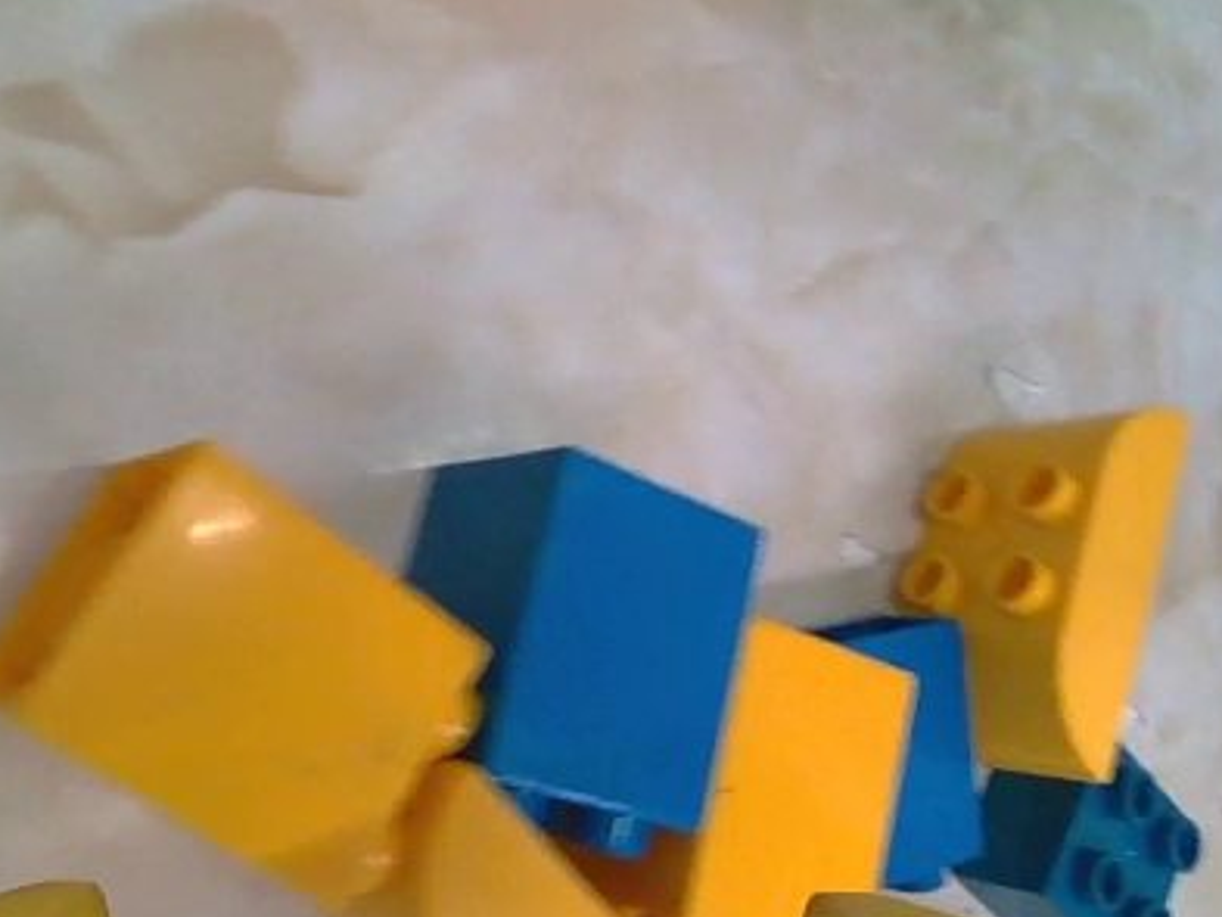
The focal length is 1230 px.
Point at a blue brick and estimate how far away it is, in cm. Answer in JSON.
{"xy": [601, 585], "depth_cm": 14.0}
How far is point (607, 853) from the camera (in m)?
0.155
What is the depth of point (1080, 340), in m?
0.241
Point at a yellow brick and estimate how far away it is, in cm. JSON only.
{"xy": [1043, 517], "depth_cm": 19.2}
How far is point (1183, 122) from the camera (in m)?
0.264
